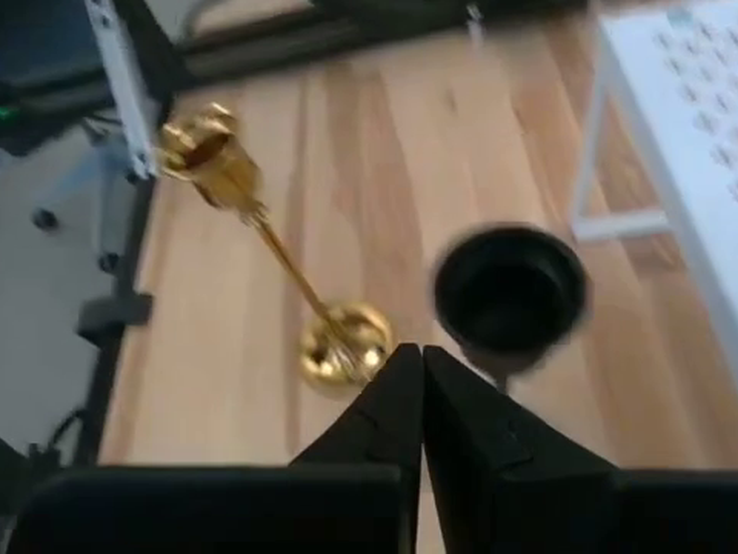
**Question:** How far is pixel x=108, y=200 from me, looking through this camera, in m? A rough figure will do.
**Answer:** Estimated at 1.65 metres.

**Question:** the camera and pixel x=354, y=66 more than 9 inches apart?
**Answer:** yes

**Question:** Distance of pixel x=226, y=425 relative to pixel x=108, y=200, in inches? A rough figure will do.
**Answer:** My estimate is 61 inches.

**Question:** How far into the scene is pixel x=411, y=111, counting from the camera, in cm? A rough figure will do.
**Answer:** Its depth is about 43 centimetres.

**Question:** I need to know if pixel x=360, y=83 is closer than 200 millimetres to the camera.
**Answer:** no

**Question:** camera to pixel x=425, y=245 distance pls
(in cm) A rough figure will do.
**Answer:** It's 36 centimetres away.

